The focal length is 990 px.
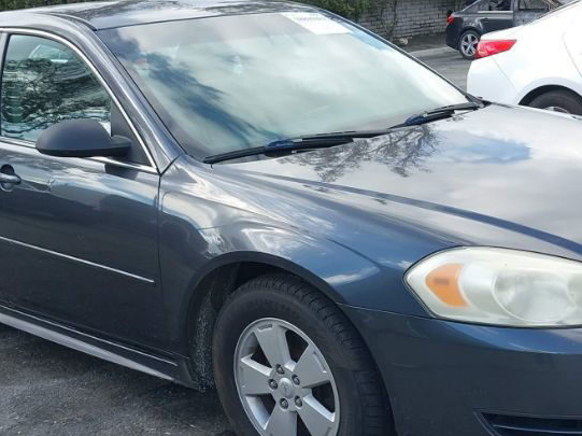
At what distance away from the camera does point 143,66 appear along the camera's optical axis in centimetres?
381

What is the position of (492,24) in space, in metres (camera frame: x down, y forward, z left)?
(-3.63, 18.91, -3.79)

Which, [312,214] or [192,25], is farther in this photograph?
[192,25]

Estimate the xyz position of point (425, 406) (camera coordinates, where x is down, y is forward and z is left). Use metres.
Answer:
(0.54, 2.81, -0.39)

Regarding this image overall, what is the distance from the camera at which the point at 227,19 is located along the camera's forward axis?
4226 millimetres

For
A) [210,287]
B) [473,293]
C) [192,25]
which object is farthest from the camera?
[192,25]

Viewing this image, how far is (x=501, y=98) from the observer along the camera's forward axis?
7418mm

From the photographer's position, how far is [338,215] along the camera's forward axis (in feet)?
9.93

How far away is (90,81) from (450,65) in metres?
15.1

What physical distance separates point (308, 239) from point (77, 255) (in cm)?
116

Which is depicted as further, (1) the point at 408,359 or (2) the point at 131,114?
(2) the point at 131,114

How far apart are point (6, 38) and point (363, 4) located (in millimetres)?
20036

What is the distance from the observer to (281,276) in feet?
10.3

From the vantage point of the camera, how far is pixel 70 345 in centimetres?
405

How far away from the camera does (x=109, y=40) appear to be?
12.9 feet

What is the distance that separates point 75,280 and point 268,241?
1.09 metres

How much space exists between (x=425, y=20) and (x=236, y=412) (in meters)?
23.7

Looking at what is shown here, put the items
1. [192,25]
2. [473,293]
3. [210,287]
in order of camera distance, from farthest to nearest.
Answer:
[192,25] → [210,287] → [473,293]

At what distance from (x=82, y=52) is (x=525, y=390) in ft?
7.26

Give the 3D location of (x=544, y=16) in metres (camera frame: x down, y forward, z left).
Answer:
(-1.54, 7.70, -1.95)

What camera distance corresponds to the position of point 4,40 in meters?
4.35

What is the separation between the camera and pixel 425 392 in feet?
9.18

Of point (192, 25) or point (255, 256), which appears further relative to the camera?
point (192, 25)
